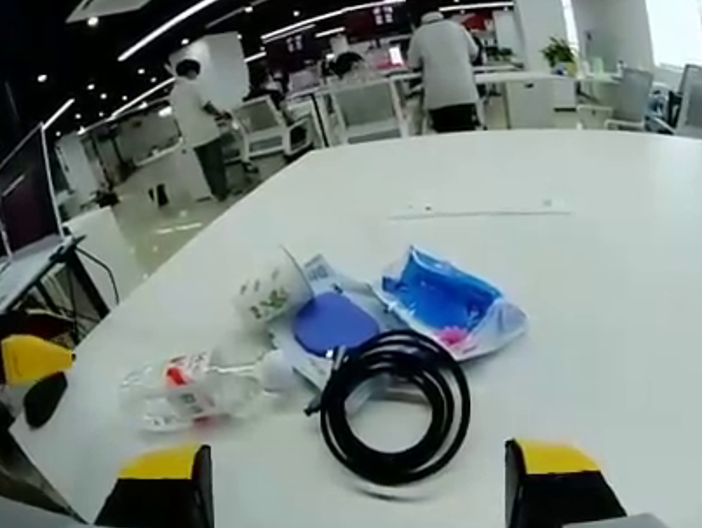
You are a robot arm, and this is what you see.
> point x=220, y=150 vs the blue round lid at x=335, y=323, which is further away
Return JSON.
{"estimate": "point x=220, y=150"}
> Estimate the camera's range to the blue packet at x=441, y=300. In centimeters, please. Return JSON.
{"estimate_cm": 34.8}
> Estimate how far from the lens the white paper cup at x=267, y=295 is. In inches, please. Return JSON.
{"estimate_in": 14.9}
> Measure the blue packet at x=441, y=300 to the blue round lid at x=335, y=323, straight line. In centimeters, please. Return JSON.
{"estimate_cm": 11.1}
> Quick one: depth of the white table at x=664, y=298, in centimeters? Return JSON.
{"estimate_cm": 28.7}
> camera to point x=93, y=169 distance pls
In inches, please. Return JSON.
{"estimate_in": 188.6}
